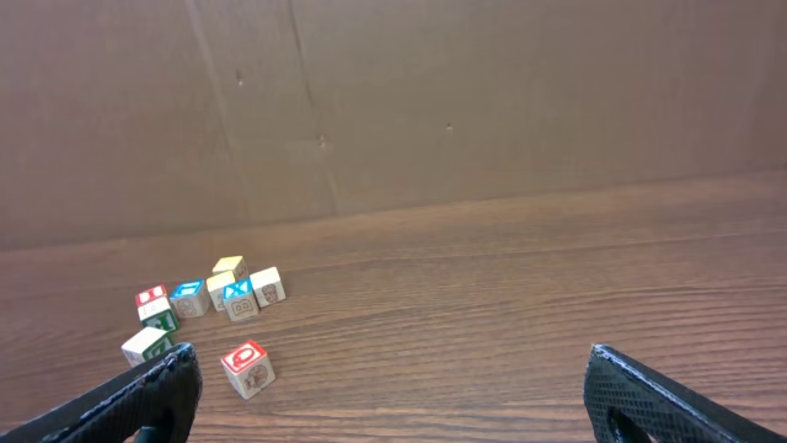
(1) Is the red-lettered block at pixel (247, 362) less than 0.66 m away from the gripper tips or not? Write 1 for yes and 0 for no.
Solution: 1
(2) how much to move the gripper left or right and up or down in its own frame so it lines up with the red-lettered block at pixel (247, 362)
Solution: left 0.120 m / down 0.176 m
